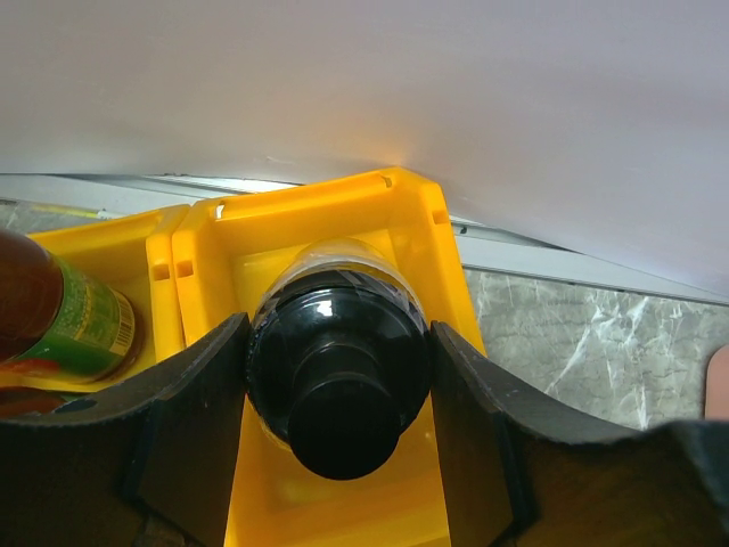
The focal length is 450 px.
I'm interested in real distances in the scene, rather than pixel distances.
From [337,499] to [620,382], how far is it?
18.1cm

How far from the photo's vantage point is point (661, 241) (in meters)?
0.253

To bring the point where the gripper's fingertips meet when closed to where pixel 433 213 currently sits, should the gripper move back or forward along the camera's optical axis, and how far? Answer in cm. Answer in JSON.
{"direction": "forward", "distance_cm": 5.1}

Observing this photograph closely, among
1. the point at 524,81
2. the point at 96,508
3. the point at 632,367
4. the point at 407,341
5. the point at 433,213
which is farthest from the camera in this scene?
the point at 632,367

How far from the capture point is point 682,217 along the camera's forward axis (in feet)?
0.744

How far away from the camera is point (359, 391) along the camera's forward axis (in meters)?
0.094

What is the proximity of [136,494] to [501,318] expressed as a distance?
9.34 inches

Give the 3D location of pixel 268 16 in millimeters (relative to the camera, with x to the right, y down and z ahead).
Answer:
(-33, -90, 153)

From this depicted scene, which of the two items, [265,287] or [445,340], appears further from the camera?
[265,287]

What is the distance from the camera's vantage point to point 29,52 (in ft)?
0.612

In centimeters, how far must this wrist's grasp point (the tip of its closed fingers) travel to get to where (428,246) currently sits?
7.4

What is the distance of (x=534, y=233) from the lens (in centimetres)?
28.0

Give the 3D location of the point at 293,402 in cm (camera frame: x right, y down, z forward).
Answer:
(-1.5, 2.7, 9.7)

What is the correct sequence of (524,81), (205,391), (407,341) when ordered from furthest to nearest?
(524,81) → (407,341) → (205,391)

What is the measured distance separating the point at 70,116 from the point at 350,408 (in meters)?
0.231

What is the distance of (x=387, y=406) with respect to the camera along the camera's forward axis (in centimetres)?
9.6

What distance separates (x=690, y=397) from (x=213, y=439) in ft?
0.948

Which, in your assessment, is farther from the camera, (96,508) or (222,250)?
(222,250)

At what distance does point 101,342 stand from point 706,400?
13.20 inches

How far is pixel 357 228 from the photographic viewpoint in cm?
26.7

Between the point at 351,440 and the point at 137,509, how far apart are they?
0.138 ft

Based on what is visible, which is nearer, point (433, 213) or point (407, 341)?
point (407, 341)

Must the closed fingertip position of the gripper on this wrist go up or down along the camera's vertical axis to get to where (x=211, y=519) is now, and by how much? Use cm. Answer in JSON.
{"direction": "down", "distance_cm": 4.0}

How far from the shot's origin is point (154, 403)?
7.7 cm

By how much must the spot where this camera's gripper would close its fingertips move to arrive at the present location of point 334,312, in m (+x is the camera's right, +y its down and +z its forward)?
(-0.002, -0.008, -0.032)

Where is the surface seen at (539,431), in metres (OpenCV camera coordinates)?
(0.025, 0.022, 0.062)

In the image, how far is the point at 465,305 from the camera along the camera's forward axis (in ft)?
0.622
